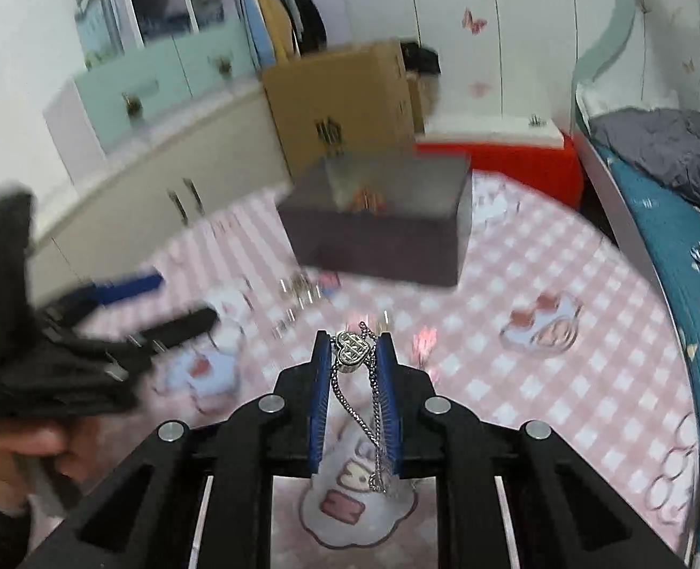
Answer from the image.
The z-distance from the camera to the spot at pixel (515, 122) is 127.1 centimeters.
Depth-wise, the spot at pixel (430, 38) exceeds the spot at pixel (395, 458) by 116.4 centimeters.
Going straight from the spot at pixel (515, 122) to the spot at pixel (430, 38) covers 57.8 centimeters.
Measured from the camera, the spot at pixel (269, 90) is 99.9 centimeters away.
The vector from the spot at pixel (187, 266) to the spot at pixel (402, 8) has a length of 157.8 centimeters.
